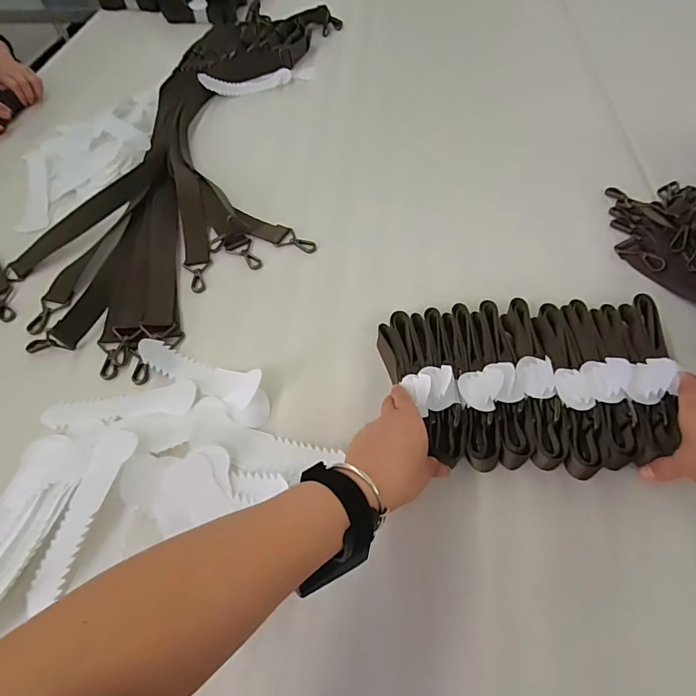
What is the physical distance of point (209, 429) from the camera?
1.621ft

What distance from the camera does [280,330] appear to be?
1.924 feet

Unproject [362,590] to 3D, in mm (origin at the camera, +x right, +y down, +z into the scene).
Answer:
(14, 227, 407)

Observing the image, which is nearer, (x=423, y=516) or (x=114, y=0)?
(x=423, y=516)

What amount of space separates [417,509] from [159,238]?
21.45 inches

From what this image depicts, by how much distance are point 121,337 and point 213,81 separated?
0.64m

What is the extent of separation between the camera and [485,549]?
41.9cm

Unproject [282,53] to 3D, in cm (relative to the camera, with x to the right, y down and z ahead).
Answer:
(-14.6, -65.4, 96.4)

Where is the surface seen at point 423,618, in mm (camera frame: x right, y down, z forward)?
(69, 248, 398)

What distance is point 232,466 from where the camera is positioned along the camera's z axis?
0.47 meters

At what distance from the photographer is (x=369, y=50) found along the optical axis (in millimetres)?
1025

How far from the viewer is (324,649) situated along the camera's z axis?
0.39 metres

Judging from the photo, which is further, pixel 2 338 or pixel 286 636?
pixel 2 338

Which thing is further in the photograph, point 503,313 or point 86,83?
point 86,83

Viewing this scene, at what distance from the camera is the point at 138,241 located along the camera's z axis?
26.32 inches

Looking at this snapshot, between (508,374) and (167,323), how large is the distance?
1.417 feet

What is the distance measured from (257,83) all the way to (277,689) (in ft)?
3.44

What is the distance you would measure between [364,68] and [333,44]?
135 mm

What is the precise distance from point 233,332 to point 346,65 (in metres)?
0.76

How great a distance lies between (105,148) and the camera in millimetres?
768

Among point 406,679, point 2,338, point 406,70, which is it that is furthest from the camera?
point 406,70

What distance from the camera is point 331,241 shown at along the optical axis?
665 mm

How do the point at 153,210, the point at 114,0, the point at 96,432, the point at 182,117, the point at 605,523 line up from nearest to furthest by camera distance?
1. the point at 605,523
2. the point at 96,432
3. the point at 153,210
4. the point at 182,117
5. the point at 114,0
